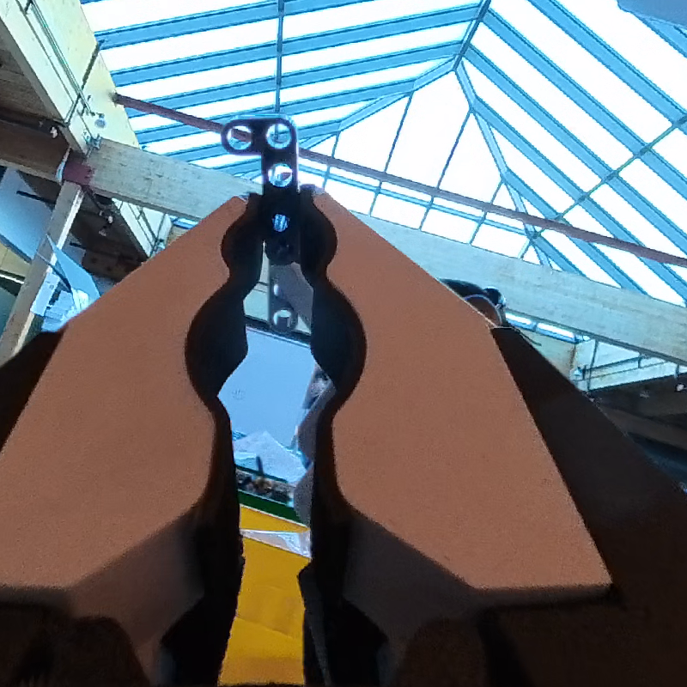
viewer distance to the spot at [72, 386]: 0.09 m
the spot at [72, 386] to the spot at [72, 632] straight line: 0.03 m
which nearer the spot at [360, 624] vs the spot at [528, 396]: the spot at [528, 396]
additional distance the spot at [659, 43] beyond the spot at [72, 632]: 4.91 m
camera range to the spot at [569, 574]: 0.07 m
